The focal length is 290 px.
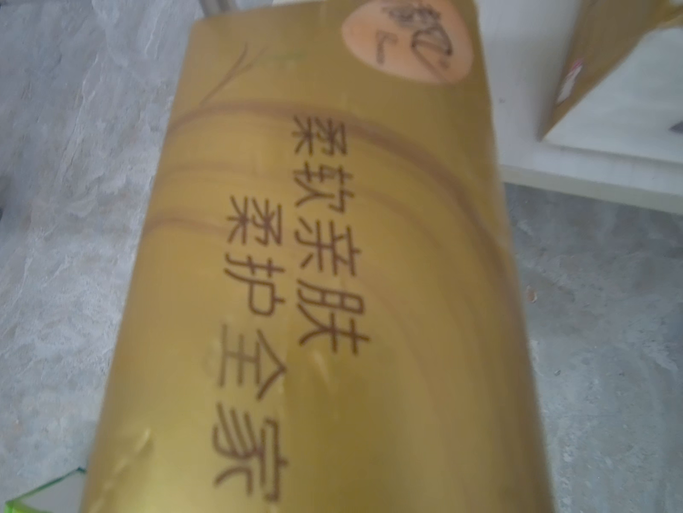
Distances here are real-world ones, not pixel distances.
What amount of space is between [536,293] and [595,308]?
0.038 metres

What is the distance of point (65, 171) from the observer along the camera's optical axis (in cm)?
33.4

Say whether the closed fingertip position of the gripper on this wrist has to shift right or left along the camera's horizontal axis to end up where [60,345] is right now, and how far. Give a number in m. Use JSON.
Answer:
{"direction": "left", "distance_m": 0.299}

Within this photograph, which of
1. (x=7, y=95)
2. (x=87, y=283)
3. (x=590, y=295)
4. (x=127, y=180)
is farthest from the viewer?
(x=7, y=95)

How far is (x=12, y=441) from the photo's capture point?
25.0 centimetres

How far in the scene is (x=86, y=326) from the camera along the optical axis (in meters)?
0.276

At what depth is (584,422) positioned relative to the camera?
222 mm

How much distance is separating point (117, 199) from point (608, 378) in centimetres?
48.5

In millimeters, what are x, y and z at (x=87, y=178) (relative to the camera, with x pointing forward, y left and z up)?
(327, 323, 94)

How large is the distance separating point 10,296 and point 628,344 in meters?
0.610

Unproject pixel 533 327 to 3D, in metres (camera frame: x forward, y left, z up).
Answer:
(0.239, -0.143, -0.051)

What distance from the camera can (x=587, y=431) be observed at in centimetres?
22.0

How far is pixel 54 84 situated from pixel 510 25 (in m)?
0.558

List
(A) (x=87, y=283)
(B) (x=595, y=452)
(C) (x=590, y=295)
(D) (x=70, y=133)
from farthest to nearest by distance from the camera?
(D) (x=70, y=133), (A) (x=87, y=283), (C) (x=590, y=295), (B) (x=595, y=452)

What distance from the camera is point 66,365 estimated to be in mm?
266

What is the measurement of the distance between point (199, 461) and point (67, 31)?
2.098 ft

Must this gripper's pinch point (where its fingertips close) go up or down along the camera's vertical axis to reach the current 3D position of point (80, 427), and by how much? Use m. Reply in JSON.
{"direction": "down", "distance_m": 0.106}

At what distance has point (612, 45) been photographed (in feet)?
0.529

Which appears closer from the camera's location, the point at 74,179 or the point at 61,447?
the point at 61,447

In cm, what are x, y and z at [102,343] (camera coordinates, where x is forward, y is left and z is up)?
(26.8, 25.4, -8.6)

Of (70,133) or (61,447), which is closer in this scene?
(61,447)

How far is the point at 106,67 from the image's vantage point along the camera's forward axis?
36.7 cm

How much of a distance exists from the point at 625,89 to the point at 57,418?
49.3 centimetres

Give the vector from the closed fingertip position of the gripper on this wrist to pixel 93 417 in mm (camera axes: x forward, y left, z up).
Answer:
(158, 237, -95)

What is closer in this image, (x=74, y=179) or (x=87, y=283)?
(x=87, y=283)

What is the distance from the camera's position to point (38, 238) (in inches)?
12.31

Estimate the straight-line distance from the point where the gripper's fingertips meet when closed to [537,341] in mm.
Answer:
214
